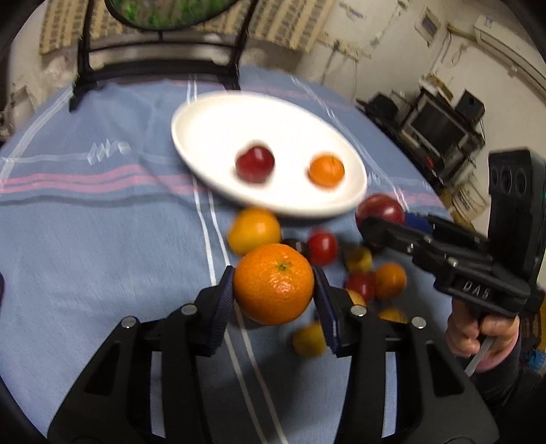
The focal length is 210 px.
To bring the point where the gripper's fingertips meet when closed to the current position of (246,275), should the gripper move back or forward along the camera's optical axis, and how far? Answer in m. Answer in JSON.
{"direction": "back", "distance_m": 0.032}

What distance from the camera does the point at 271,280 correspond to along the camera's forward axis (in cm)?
9.4

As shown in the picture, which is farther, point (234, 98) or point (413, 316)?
point (234, 98)

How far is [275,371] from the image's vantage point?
0.11 metres

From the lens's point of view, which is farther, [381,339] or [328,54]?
[328,54]

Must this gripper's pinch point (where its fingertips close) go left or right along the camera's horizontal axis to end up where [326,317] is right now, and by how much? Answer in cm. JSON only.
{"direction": "right", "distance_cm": 2.3}

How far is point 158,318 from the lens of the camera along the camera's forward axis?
4.40 inches

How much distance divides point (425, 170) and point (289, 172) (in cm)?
101.2

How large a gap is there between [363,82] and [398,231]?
1444mm

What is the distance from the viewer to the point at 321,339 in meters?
0.12

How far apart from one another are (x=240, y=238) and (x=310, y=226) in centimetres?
8.5

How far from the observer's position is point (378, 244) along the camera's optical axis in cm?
13.0

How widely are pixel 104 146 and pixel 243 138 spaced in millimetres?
181

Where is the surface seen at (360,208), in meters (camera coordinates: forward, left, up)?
(0.149, -0.066, 0.006)

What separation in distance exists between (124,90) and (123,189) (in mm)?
280

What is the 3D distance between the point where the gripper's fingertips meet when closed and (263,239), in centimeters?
2.7

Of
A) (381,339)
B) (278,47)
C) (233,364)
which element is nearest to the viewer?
(381,339)

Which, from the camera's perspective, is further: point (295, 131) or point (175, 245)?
point (295, 131)

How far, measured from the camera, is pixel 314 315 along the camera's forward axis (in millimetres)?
153

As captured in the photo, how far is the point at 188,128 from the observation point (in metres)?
0.22

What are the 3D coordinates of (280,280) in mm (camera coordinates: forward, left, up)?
(95, -4, -30)

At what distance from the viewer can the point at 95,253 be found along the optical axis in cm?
11.7

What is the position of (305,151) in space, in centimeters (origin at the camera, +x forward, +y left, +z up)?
(29.1, -4.6, 9.3)

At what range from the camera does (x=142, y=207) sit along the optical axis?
0.15m

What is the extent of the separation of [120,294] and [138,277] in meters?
0.02

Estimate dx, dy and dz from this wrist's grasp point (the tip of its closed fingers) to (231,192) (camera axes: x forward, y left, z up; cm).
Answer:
(2.9, 3.2, 5.3)

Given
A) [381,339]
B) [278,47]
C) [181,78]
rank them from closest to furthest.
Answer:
[381,339], [181,78], [278,47]
